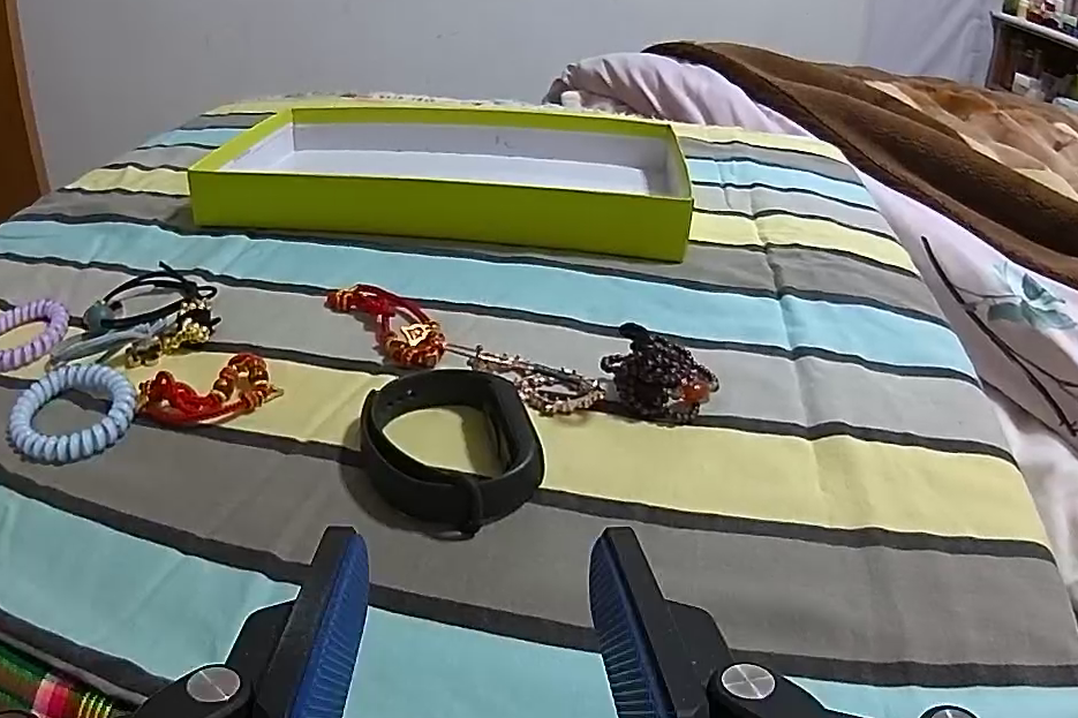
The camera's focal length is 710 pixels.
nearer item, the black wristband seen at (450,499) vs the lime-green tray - The black wristband
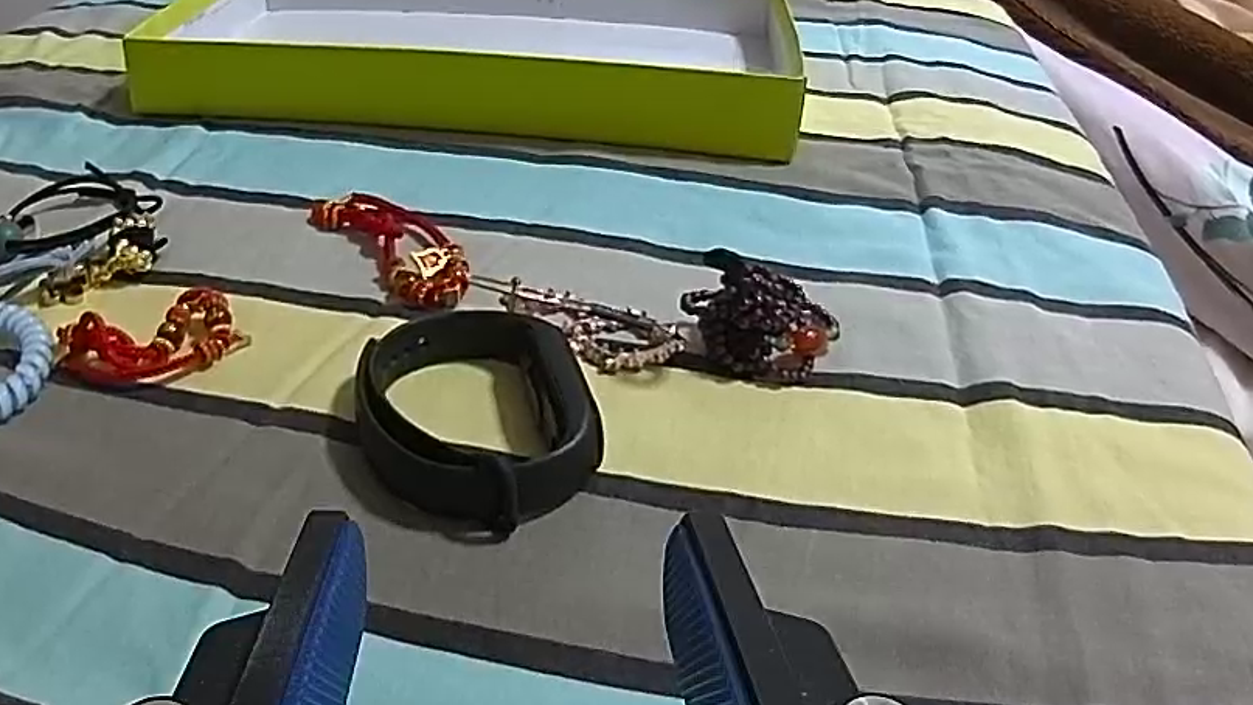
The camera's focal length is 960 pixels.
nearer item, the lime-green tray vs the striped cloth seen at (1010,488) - The striped cloth
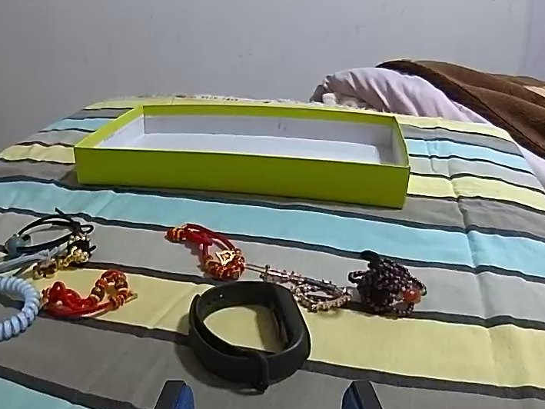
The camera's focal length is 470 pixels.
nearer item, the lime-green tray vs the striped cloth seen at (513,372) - The striped cloth
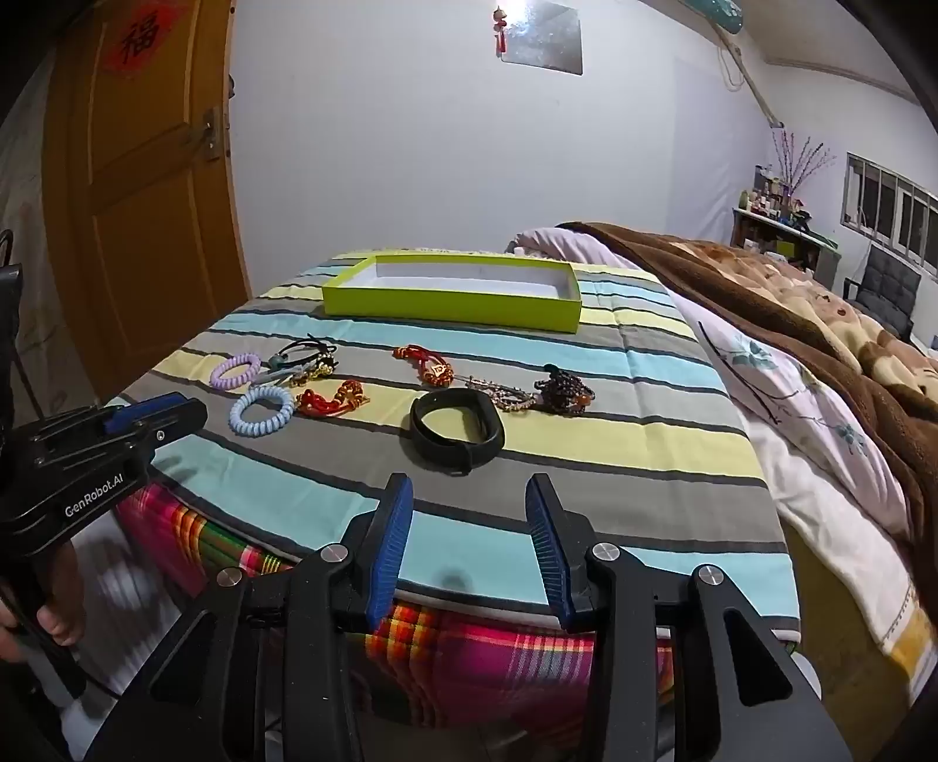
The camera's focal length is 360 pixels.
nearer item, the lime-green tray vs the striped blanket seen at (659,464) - The striped blanket
